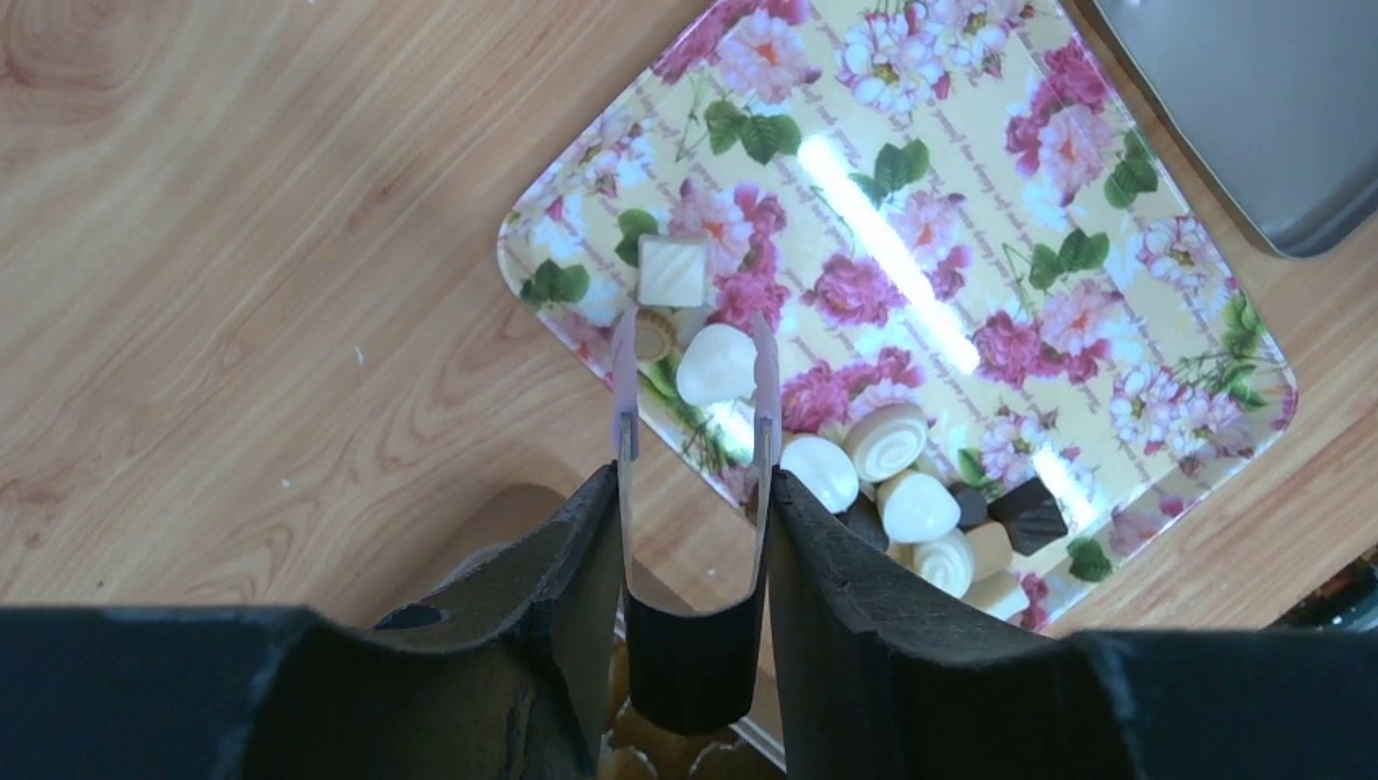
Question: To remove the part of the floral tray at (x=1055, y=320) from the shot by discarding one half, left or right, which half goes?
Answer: right

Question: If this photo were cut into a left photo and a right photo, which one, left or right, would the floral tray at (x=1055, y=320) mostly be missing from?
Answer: left

